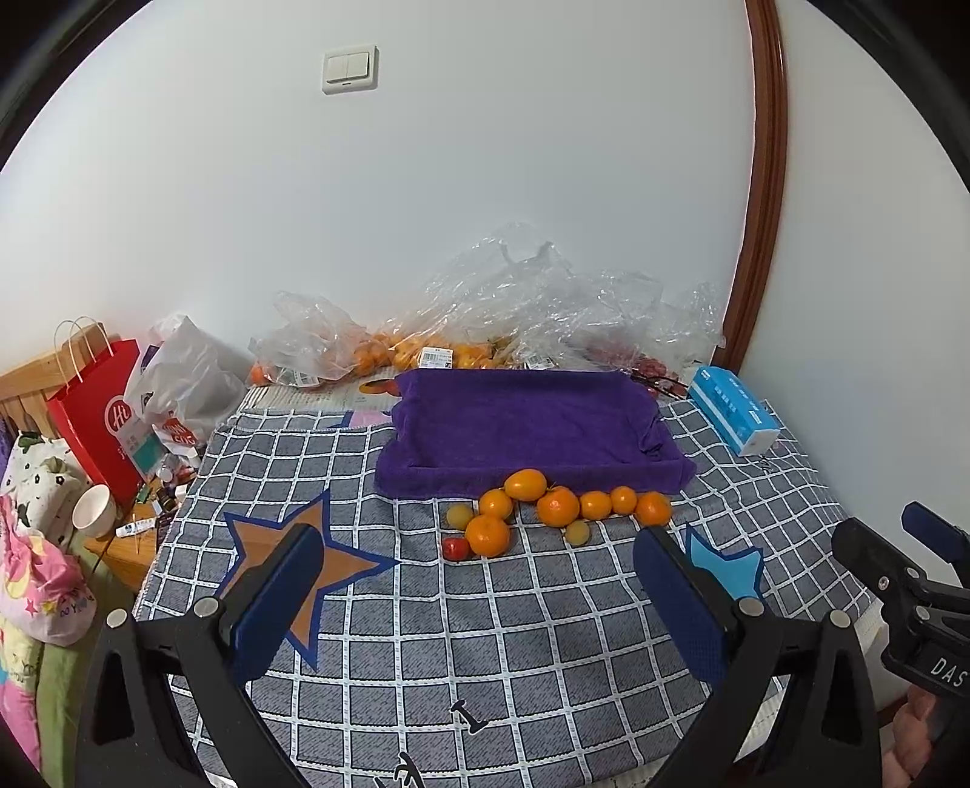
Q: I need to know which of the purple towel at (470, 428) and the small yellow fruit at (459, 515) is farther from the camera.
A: The purple towel
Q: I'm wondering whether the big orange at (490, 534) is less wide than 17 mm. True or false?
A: False
